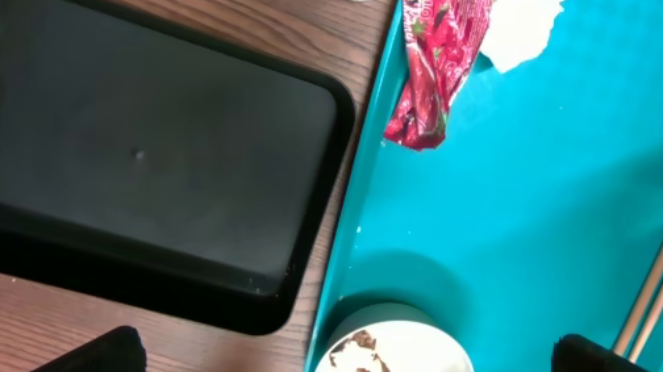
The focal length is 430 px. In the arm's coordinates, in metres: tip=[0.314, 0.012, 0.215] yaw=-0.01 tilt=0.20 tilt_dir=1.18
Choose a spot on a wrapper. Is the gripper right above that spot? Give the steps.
Wrapper: at (434, 47)
Where the gripper would land: (325, 166)
Error right in the image ≈ 0.067 m
Error up in the image ≈ 0.080 m
Image right, in the arm's axes = (cos(yaw), sin(yaw)) = (cos(-0.01), sin(-0.01)) = (1.000, -0.010)
Image up, in the arm's axes = (-sin(yaw), cos(yaw)) = (0.010, 1.000)
Move = error right × image right + error up × image up = 0.067 × (1.000, -0.010) + 0.080 × (0.010, 1.000) = (0.068, 0.079) m
New position = tip + move = (0.314, 0.012) + (0.068, 0.079) = (0.382, 0.091) m
Distance to move = √(0.068² + 0.079²) = 0.104 m
Lined up (within 0.02 m)? 0.104 ≥ 0.02, so no
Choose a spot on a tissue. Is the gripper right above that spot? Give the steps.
Tissue: at (521, 15)
Where the gripper would land: (325, 166)
Error right in the image ≈ 0.117 m
Error up in the image ≈ 0.099 m
Image right, in the arm's axes = (cos(yaw), sin(yaw)) = (cos(-0.01), sin(-0.01)) = (1.000, -0.010)
Image up, in the arm's axes = (-sin(yaw), cos(yaw)) = (0.010, 1.000)
Move = error right × image right + error up × image up = 0.117 × (1.000, -0.010) + 0.099 × (0.010, 1.000) = (0.118, 0.098) m
New position = tip + move = (0.314, 0.012) + (0.118, 0.098) = (0.432, 0.110) m
Distance to move = √(0.118² + 0.098²) = 0.153 m
Lined up (within 0.02 m)? 0.153 ≥ 0.02, so no
